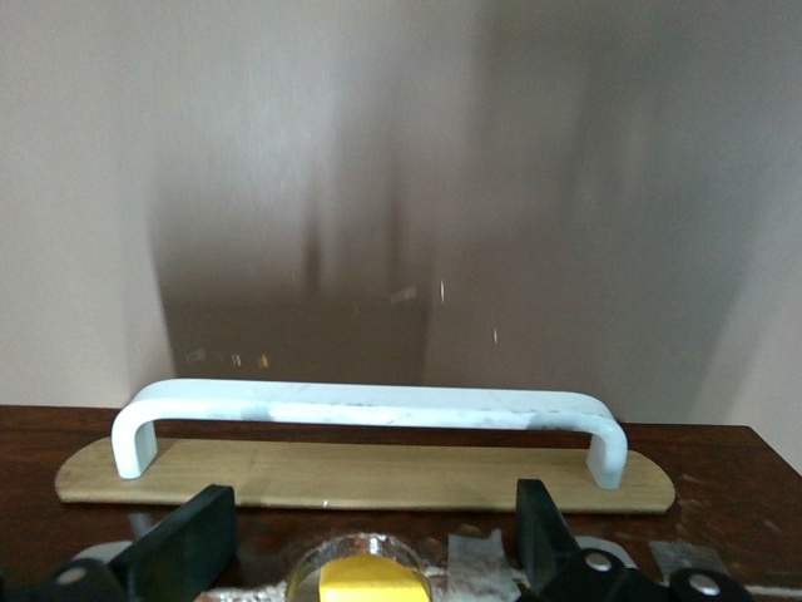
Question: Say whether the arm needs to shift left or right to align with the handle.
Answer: left

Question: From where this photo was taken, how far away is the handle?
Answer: 16.5 centimetres

